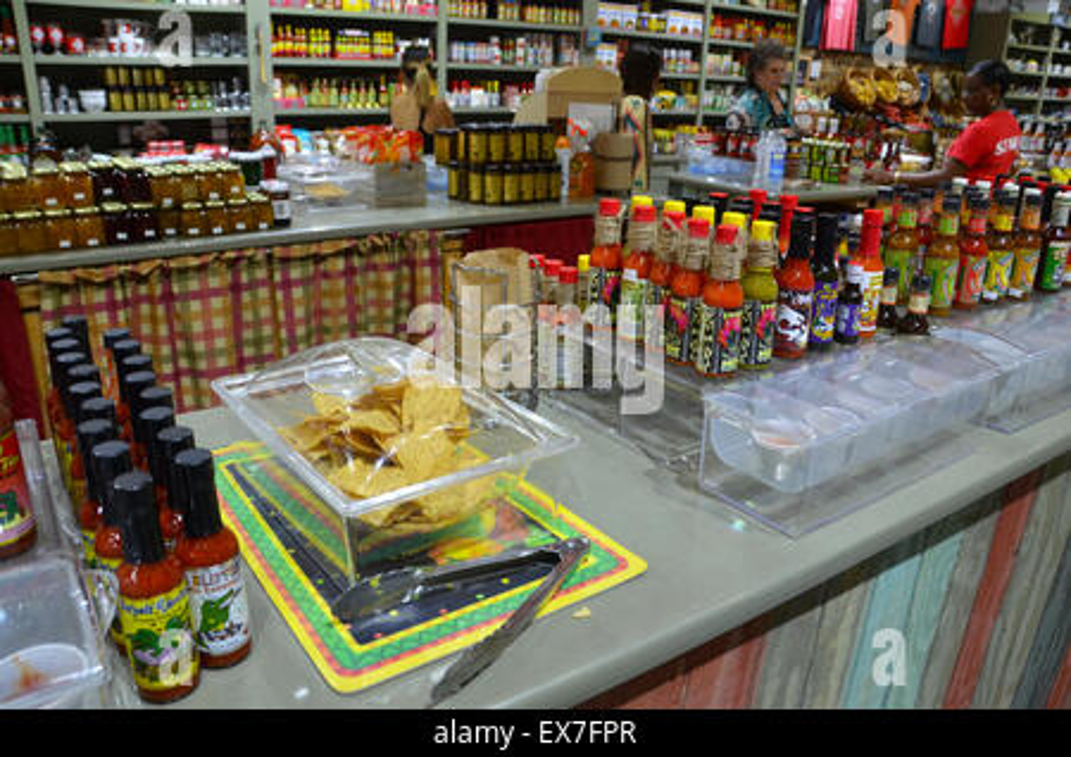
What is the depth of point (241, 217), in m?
3.090
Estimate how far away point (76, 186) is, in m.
2.812
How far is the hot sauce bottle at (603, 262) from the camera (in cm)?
154.8
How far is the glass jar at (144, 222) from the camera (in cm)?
291.2
